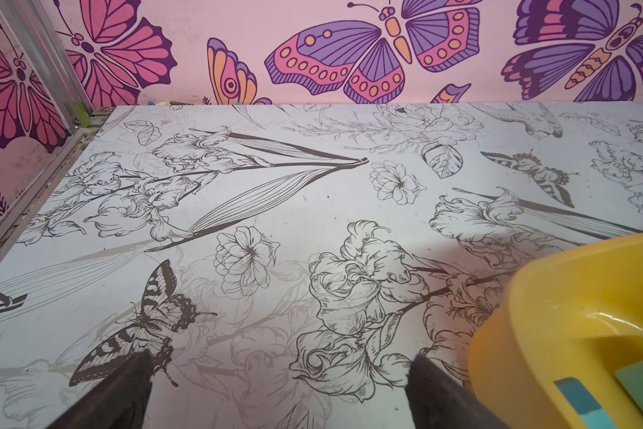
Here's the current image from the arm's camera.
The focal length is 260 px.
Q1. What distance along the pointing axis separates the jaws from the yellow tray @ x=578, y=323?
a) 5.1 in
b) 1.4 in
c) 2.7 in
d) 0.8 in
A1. c) 2.7 in

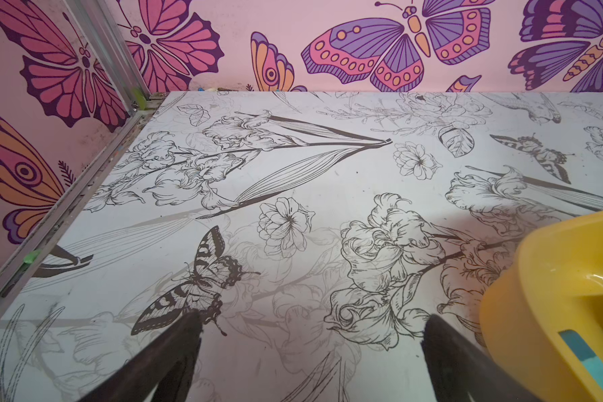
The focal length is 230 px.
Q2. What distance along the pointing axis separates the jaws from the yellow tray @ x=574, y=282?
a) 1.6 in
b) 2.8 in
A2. b) 2.8 in

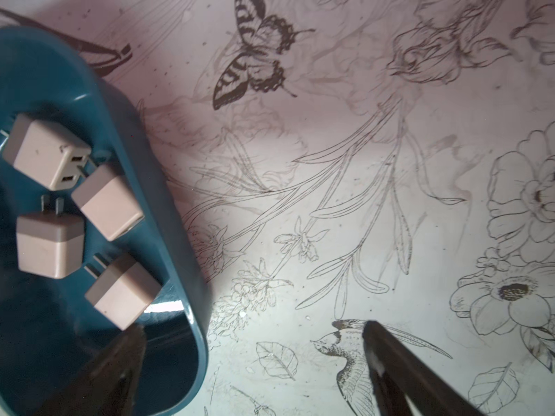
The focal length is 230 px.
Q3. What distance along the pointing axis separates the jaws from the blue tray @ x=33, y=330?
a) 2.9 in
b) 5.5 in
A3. a) 2.9 in

